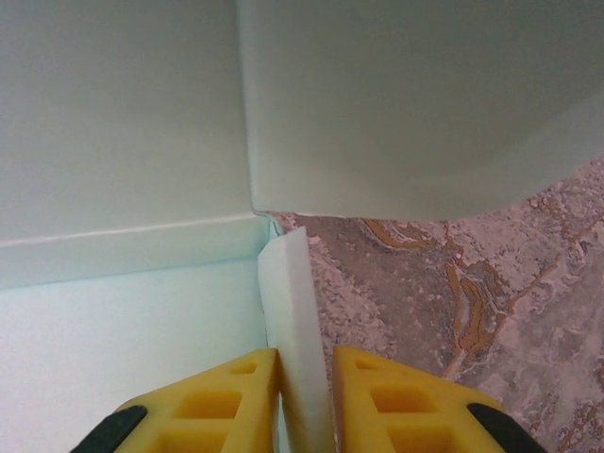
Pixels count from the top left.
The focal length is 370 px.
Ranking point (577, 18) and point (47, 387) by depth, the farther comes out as point (577, 18).
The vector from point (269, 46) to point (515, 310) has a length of 121 millimetres.
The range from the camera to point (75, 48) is 120 millimetres.
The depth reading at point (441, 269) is 120 millimetres.
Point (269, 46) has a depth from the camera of 126 millimetres.
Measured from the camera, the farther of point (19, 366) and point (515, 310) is point (515, 310).
